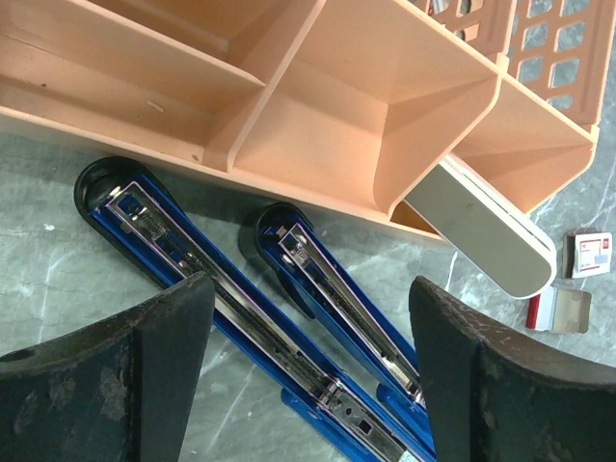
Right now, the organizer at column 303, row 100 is 8.2cm from the gripper tips.
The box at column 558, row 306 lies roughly 28.8cm from the fingertips.
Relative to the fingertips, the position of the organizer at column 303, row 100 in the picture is higher.
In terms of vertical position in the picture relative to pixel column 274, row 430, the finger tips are further up.
